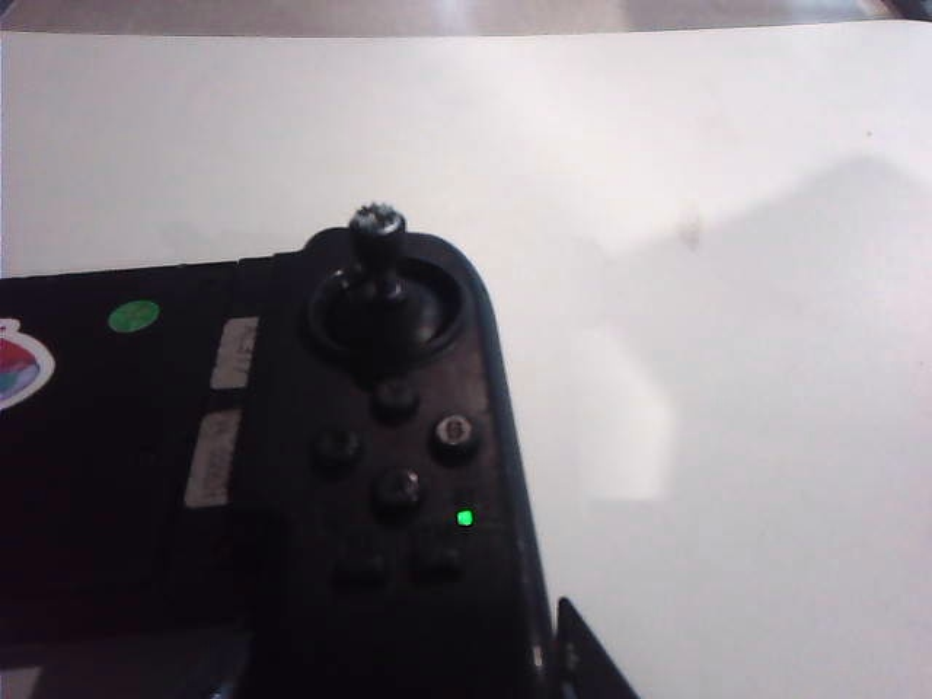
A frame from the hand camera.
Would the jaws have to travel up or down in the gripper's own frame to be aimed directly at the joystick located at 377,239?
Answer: Up.
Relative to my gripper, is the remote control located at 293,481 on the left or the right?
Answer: Left.
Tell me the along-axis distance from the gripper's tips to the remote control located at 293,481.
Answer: About 0.9 centimeters.
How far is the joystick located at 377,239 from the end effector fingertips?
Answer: About 5.6 centimeters.
